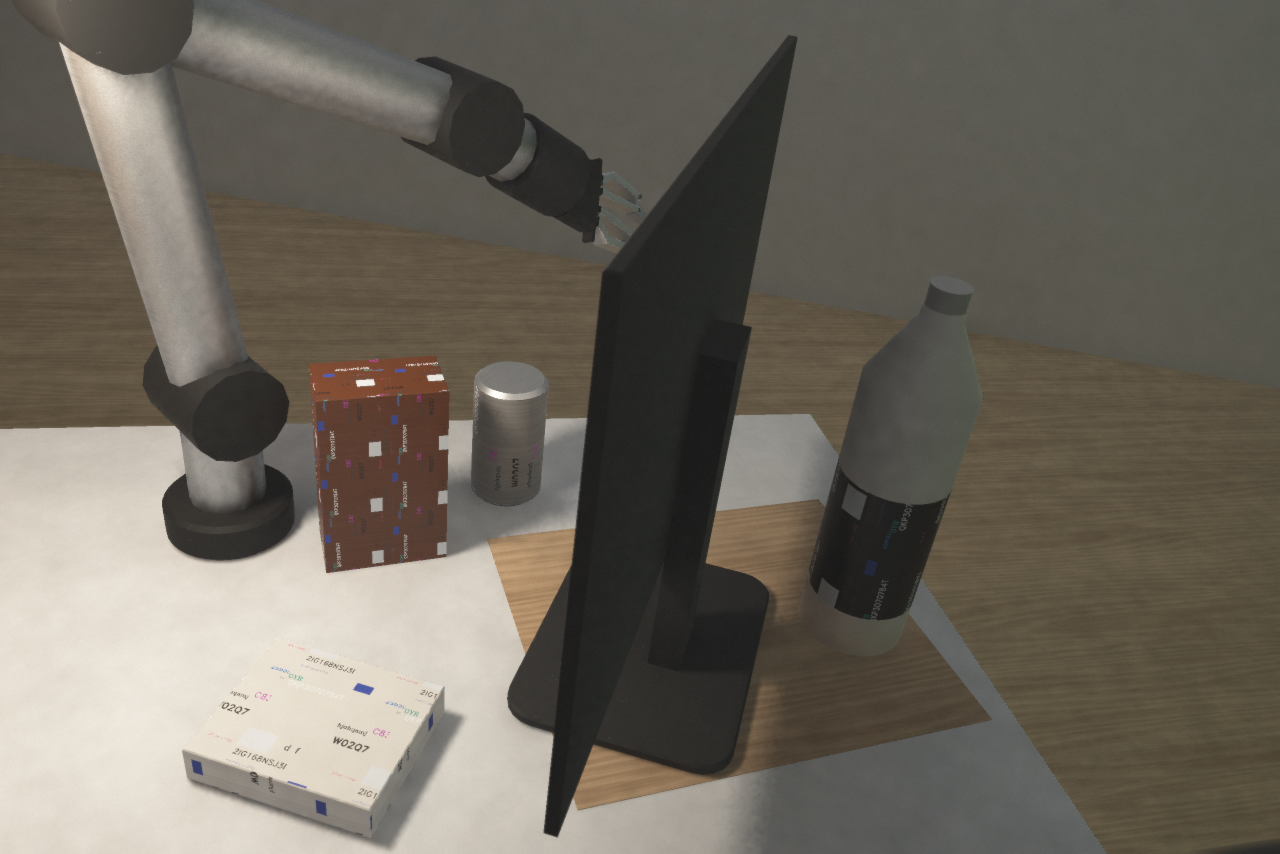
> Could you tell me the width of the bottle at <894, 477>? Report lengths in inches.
3.3 inches.
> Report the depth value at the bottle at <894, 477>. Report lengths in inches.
28.7 inches.
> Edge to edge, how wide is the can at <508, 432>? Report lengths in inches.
2.5 inches.
